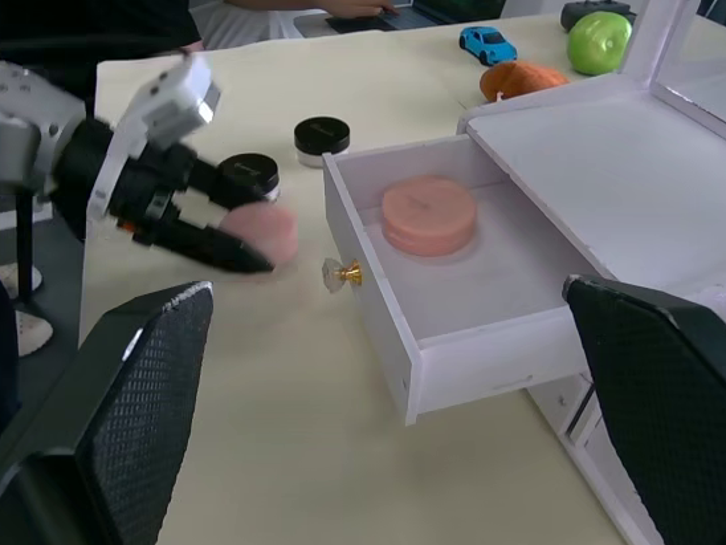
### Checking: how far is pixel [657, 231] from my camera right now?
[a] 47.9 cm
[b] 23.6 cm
b

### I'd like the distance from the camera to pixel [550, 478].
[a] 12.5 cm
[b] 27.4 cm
b

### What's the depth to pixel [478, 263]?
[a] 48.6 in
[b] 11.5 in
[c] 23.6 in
b

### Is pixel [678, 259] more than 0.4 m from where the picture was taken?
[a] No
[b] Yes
a

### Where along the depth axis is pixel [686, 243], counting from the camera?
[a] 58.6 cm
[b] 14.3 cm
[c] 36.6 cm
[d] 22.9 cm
d

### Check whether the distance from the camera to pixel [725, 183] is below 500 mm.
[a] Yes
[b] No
a

